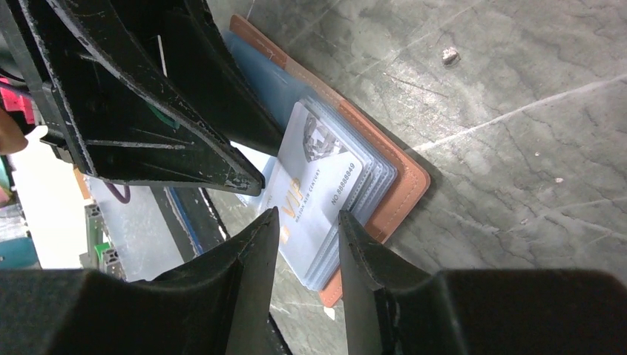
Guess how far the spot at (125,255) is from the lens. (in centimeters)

Approx. 63.4 centimeters

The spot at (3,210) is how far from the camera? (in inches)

Approx. 92.4 inches

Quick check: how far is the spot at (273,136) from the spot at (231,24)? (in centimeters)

Approx. 8.5 centimeters

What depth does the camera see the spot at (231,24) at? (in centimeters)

Approx. 20.7 centimeters

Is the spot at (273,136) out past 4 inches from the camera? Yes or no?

Yes

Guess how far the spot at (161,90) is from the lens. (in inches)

Approx. 5.3 inches

